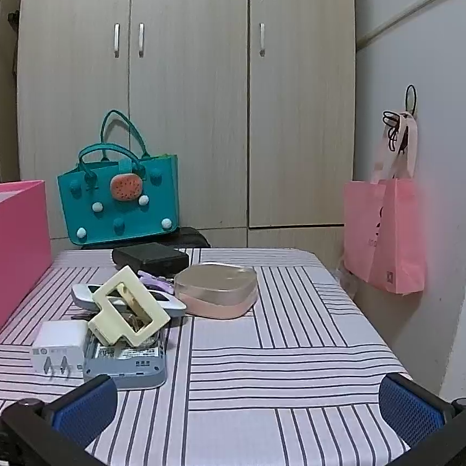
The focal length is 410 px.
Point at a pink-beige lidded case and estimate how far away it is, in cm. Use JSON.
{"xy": [216, 291], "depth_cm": 36.2}
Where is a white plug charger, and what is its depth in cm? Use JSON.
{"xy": [59, 344], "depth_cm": 27.0}
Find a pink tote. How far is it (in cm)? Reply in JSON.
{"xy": [386, 242], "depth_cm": 93.6}
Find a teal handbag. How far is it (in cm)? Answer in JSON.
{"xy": [118, 204], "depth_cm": 102.1}
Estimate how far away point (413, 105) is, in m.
0.900
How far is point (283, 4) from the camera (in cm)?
105.7
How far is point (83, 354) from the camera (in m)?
0.273
